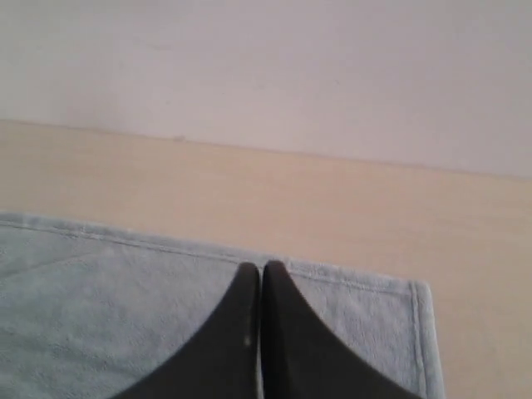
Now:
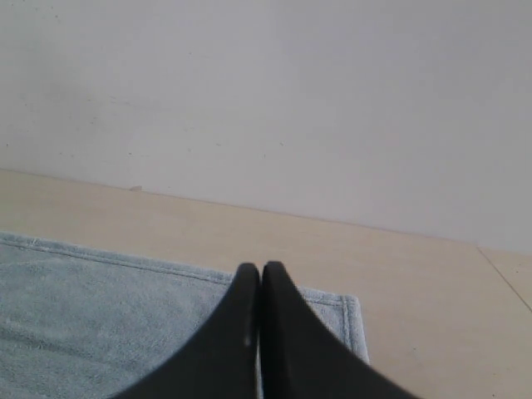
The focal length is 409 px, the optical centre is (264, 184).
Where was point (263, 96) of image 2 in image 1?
[314, 33]
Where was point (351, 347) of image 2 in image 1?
[422, 357]
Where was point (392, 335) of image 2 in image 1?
[469, 335]
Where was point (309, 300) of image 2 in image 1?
[372, 290]
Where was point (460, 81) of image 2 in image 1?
out of view
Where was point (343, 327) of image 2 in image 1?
[413, 326]
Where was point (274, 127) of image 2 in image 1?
[330, 70]
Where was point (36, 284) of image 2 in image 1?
[92, 285]
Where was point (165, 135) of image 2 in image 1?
[204, 86]
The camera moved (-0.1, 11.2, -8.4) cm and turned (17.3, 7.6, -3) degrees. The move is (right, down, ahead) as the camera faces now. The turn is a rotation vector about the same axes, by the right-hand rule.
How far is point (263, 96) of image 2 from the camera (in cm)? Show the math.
Match in image 1: (314, 33)
Lens distortion: small
With the camera's turn undone = (314, 33) rotated by (-17.3, -7.6, 3) degrees = (262, 165)
Shift in y = 165 - 96 = 69 px
Pixels from centre = 165 - 184 = -19 px
Depth = (focal length × move down - pixels from centre × move ahead) / shift = (409 × 11.2 - (-19) × (-8.4)) / 69 = (4580.8 - 159.6) / 69 = 4421.2 / 69 = 64.1 cm
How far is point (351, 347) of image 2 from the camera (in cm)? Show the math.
Match in image 1: (422, 357)
Lens distortion: small
With the camera's turn undone = (422, 357) rotated by (-17.3, -7.6, 3) degrees = (373, 526)
Shift in y = 526 - 347 = 179 px
Pixels from centre = 526 - 184 = 342 px
Depth = (focal length × move down - pixels from centre × move ahead) / shift = (409 × 11.2 - 342 × (-8.4)) / 179 = (4580.8 - (-2872.8)) / 179 = 7453.6 / 179 = 41.6 cm
